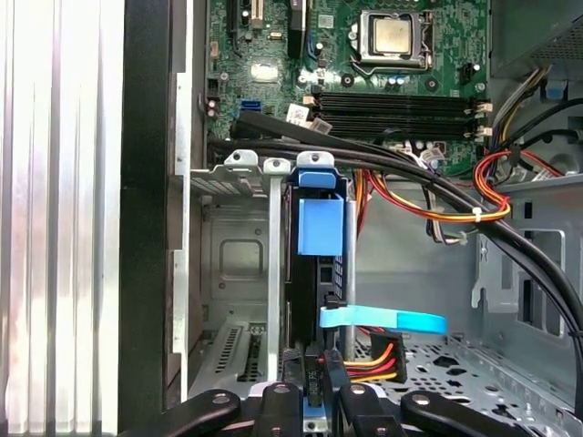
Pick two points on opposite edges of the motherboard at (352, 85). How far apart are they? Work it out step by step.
Real size ≈ 24.4 cm
Opposite edges: (207, 84), (487, 87)
Size in the image = √((487 - 207)² + (87 - 84)²) = 280 px
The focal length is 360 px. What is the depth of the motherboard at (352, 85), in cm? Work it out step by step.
Depth = focal length × real size / size in the image = 360 × 24.4 / 280 = 31.4 cm
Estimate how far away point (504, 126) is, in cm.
31.0
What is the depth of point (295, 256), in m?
0.173
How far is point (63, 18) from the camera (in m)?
0.315
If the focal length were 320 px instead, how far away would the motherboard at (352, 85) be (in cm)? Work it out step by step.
Depth = focal length × real size / size in the image = 320 × 24.4 / 280 = 27.9 cm
